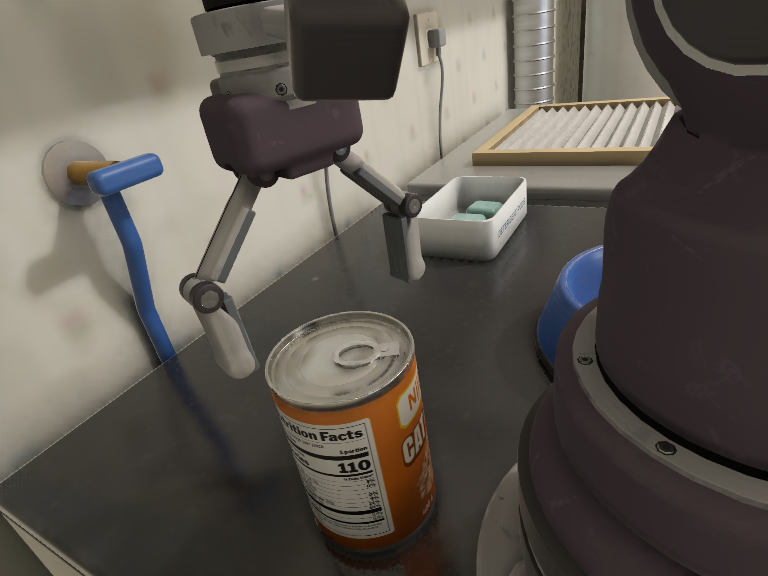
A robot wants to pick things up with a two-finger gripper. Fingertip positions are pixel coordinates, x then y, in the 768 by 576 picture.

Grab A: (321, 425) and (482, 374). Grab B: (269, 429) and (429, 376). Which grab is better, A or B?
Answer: B

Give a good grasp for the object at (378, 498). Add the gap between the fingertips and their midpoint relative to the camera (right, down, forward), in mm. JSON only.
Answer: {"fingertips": [[266, 422], [432, 377]], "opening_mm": 90, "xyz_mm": [-17, 59, 254]}

